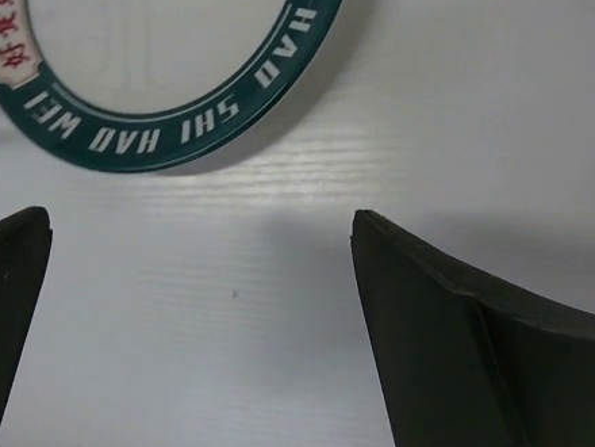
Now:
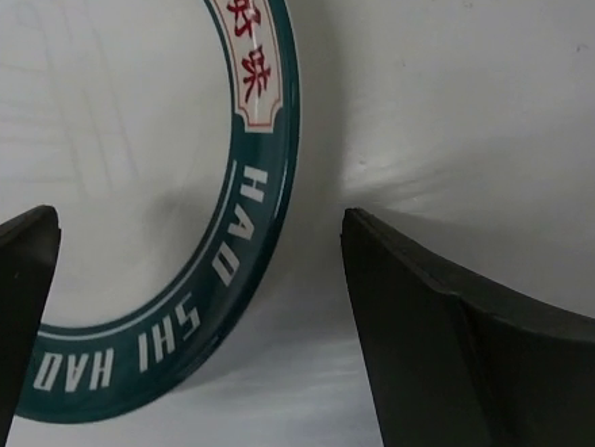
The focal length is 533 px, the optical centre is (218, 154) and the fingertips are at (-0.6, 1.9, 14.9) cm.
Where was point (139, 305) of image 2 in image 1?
[186, 102]
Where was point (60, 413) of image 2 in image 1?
[110, 165]
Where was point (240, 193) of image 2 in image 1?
[289, 27]
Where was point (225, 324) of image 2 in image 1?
[258, 113]
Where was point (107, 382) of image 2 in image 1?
[152, 149]
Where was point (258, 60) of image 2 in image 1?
out of view
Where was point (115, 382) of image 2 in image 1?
[159, 149]
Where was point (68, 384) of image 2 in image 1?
[118, 149]
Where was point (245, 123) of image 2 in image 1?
out of view
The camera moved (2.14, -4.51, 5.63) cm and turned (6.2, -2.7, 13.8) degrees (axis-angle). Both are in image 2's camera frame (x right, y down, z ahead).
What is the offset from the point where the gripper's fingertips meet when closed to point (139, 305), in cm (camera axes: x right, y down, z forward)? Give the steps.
Same point in image 1: (186, 102)
Lens distortion: small
Corrected for the turn = (186, 102) rotated by (-6.2, 2.7, -13.8) degrees = (207, 165)
Disparity in y = 165 - 305 = -140 px
Pixels from centre = 165 - 154 = 11 px
Depth = (focal length * move down - pixels from centre * move ahead) / disparity = (533 * (-4.51) - 11 * 5.63) / (-140) = (-2403.83 - 61.93) / (-140) = -2465.76 / (-140) = 17.6 cm
Right of the camera = (x - centre x) * depth / focal length = (139 - 218) * 17.6 / 533 = -2.6 cm
Down from the camera = (y - centre y) * depth / focal length = (305 - 154) * 17.6 / 533 = 5.0 cm
From the fingertips = (right, down, depth) - fingertips = (-2.6, 5.0, 17.6) - (-0.6, 1.9, 14.9) = (-2.0, 3.1, 2.7) cm
Between the fingers? no
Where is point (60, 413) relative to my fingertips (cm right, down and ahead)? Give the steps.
Same point in image 1: (110, 165)
Lens distortion: small
Corrected for the turn = (110, 165) rotated by (-6.2, 2.7, -13.8) degrees = (147, 245)
Disparity in y = 245 - 413 = -168 px
Pixels from centre = 245 - 154 = 91 px
Depth = (focal length * move down - pixels from centre * move ahead) / disparity = (533 * (-4.51) - 91 * 5.63) / (-168) = (-2403.83 - 512.33) / (-168) = -2916.16 / (-168) = 17.4 cm
Right of the camera = (x - centre x) * depth / focal length = (60 - 218) * 17.4 / 533 = -5.2 cm
Down from the camera = (y - centre y) * depth / focal length = (413 - 154) * 17.4 / 533 = 8.5 cm
From the fingertips = (right, down, depth) - fingertips = (-5.2, 8.5, 17.4) - (-0.6, 1.9, 14.9) = (-4.6, 6.6, 2.5) cm
Between the fingers? no
